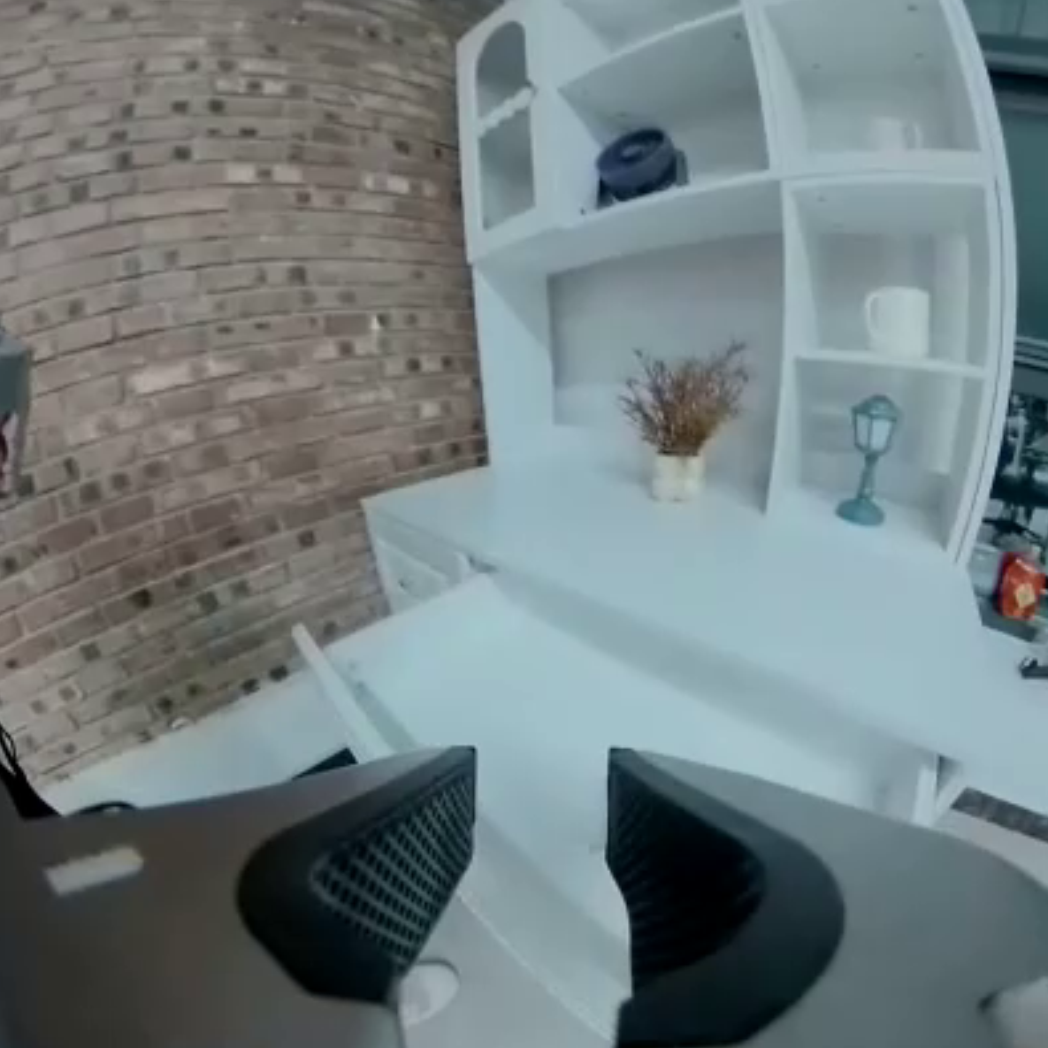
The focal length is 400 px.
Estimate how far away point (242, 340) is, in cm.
64.1
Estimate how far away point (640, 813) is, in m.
0.09
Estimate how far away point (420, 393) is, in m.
0.98
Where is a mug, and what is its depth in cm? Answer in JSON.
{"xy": [892, 335], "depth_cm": 39.3}
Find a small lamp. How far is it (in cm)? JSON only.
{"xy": [879, 415], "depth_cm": 44.3}
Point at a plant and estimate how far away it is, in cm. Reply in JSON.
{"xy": [680, 404], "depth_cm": 57.3}
